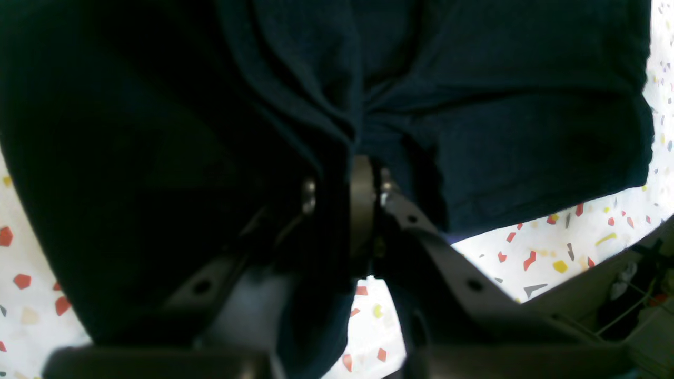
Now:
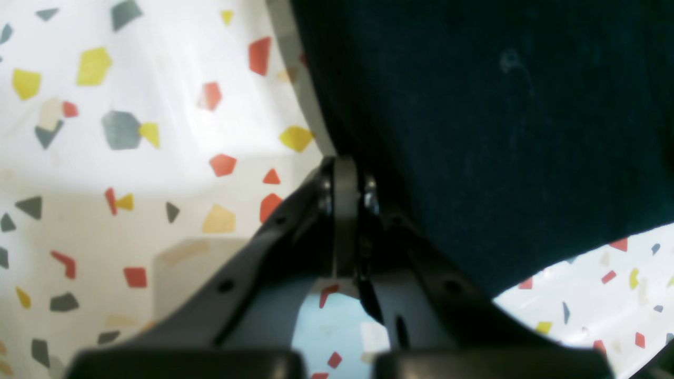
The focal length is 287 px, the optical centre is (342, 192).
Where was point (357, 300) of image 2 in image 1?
hidden
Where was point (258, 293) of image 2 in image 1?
on the gripper
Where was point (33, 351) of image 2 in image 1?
out of view
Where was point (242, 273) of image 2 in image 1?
on the gripper
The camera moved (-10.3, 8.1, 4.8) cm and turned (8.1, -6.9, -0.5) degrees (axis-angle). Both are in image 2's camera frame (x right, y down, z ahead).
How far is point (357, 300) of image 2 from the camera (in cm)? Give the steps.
Match in image 1: hidden, so can't triangulate
Depth: about 12.3 cm
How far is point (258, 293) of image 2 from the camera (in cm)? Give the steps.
Match in image 1: it moves with the camera, so can't triangulate
Depth: about 6.3 cm
